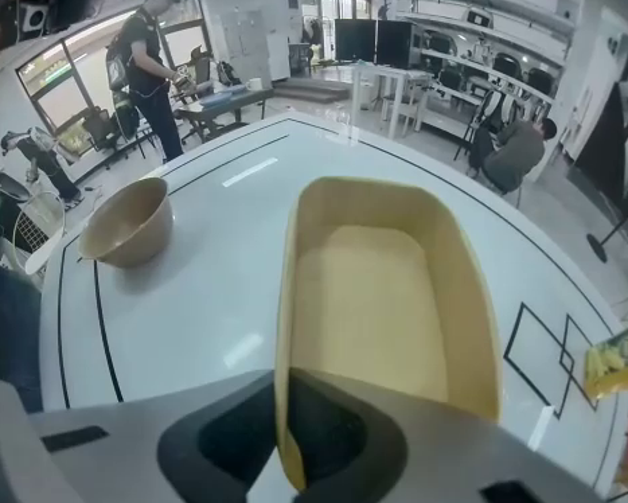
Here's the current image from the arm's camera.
Where along the depth axis is the surface at 281,89, counting from the camera?
Answer: about 3.61 metres
The surface at 281,89 is how far from the surface at 248,330?
Answer: about 4.92 metres
The surface at 296,170 vs the surface at 119,289: how much deeper into the scene is the first?
Answer: about 0.12 metres
Depth of the surface at 248,330 from the viewer?
Answer: about 0.14 metres
How far is the surface at 339,90 from me, looking through this camera?
Answer: about 3.16 metres
So how far is the surface at 339,90 from the surface at 289,92?
Answer: about 0.97 metres
